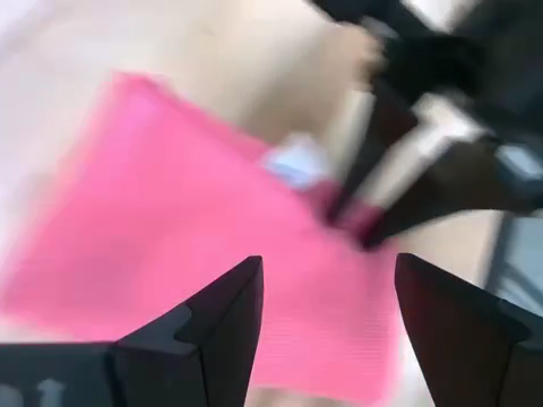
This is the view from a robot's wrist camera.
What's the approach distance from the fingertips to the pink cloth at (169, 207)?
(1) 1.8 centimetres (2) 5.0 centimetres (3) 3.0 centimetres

2

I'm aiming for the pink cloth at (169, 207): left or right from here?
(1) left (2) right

1

